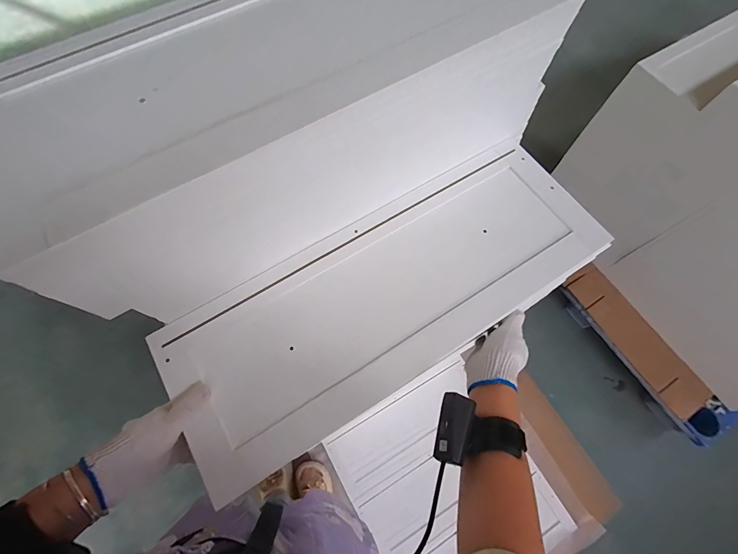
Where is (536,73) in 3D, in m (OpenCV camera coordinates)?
(0.219, -0.266, 0.452)

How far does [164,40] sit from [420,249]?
0.365m

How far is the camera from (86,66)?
1.052ft

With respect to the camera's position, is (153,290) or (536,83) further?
(536,83)

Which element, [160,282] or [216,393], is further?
[216,393]

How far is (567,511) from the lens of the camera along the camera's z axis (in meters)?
1.206

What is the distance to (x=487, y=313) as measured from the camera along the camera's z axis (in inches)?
17.29

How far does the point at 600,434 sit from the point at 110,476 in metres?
1.868

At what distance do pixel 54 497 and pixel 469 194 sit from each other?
58.3cm

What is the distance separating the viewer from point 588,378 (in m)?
1.590

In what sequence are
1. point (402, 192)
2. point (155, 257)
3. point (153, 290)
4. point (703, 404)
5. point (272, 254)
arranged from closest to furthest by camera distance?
point (155, 257) → point (153, 290) → point (272, 254) → point (402, 192) → point (703, 404)

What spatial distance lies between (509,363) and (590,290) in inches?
52.04

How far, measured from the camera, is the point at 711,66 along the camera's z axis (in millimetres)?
1045

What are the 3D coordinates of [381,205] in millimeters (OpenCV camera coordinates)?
(17, -102, 495)

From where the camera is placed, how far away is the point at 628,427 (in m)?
1.521

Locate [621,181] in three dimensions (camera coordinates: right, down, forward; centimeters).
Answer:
(99.1, -37.5, 136.0)

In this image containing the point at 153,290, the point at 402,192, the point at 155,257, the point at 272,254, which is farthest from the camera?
the point at 402,192

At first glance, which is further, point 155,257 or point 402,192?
point 402,192

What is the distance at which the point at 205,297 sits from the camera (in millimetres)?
437

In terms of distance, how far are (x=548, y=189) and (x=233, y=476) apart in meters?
0.561

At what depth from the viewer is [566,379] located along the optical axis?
5.321ft

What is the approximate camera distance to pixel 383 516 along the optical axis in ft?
3.837

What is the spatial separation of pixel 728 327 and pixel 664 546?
892mm
